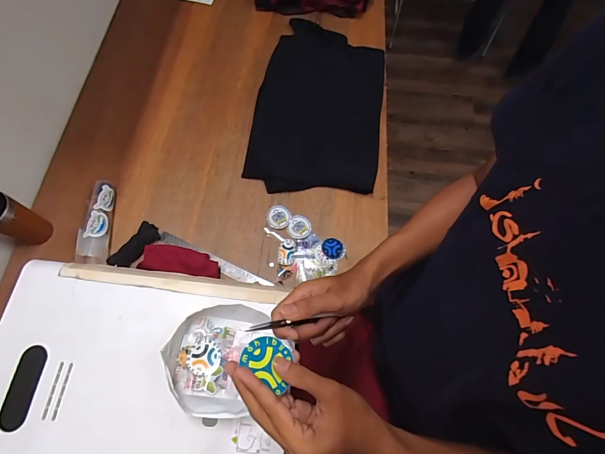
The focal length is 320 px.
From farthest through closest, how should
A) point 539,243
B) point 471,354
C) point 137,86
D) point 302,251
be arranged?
point 137,86 → point 302,251 → point 471,354 → point 539,243

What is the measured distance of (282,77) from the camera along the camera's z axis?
39.74 inches

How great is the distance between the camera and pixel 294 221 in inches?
31.48

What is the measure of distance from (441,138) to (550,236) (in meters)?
1.841

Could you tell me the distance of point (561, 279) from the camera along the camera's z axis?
0.255m

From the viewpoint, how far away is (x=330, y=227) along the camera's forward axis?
0.805 m

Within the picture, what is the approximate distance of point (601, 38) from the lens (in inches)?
9.52

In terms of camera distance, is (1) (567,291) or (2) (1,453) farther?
(2) (1,453)

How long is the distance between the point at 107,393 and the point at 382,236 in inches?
25.02

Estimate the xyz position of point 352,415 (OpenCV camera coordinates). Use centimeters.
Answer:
(4.8, 18.3, 31.3)

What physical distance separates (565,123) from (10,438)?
0.804 meters

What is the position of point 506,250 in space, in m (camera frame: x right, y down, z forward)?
(0.193, 0.022, 0.306)

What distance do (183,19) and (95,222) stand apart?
706 mm

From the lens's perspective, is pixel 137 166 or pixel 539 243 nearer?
pixel 539 243

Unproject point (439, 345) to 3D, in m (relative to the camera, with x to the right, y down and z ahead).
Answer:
(0.155, 0.134, 0.365)

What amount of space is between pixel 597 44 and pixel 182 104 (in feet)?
3.003

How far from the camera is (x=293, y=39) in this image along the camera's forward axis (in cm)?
102.9

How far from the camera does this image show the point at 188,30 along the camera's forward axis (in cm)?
99.1

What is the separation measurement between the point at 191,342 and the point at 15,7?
87.2 centimetres

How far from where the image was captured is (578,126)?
257mm

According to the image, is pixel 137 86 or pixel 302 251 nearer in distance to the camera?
pixel 302 251

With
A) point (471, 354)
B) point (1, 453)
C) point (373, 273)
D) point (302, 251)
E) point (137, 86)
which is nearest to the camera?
point (471, 354)

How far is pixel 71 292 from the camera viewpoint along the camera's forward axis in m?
0.558
